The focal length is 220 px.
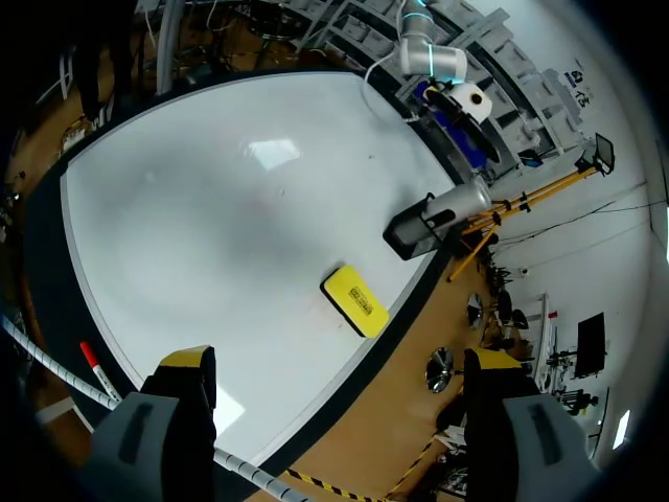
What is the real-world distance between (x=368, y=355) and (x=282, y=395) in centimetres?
14.8

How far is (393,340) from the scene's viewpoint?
0.355 meters

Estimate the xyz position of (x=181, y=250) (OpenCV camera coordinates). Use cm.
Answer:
(-20.2, -0.7, 22.8)

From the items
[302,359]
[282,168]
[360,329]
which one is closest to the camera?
[302,359]

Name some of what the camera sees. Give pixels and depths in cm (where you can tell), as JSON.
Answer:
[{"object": "marker", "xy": [93, 361]}, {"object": "eraser", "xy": [354, 301], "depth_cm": 30.2}]

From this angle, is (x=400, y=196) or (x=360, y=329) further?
(x=400, y=196)

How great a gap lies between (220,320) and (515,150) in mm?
2073

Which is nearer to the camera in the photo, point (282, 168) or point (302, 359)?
point (302, 359)

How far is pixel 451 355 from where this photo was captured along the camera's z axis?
153.4cm

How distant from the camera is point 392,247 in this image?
403 millimetres

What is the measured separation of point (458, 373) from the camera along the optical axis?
138.8 cm

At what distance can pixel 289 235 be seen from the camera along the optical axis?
309 mm

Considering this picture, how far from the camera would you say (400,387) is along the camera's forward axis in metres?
1.234

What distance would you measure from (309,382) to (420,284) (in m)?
0.282

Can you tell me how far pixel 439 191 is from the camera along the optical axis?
56.4 cm

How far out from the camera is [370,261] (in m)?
0.369

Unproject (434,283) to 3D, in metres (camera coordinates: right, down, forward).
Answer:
(0.205, 0.061, 0.446)

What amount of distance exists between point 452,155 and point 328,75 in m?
1.728
